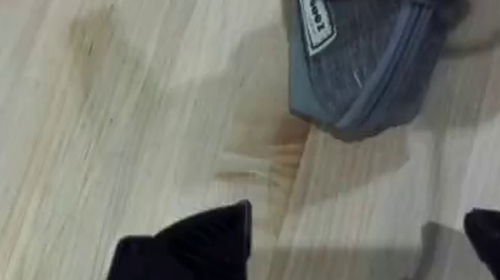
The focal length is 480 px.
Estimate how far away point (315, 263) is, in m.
0.267
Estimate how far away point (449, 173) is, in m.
0.273
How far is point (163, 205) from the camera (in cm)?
27.9
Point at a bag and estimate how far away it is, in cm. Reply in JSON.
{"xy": [360, 61], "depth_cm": 22.3}
